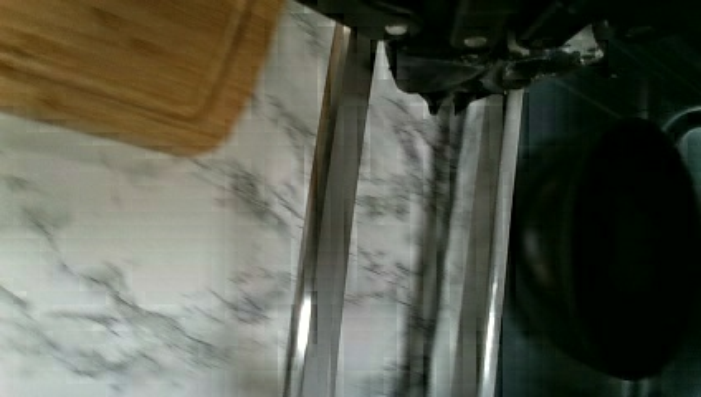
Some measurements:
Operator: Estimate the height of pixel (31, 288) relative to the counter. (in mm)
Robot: 0
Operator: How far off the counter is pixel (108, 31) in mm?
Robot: 21
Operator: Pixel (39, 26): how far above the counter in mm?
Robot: 20
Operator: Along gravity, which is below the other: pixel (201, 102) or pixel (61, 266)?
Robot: pixel (61, 266)
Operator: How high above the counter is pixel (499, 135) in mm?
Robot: 47
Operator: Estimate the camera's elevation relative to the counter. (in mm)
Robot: 272
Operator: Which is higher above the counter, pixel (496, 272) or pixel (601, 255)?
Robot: pixel (601, 255)
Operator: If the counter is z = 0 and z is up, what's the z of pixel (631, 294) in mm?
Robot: 82
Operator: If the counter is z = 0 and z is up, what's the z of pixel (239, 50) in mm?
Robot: 20
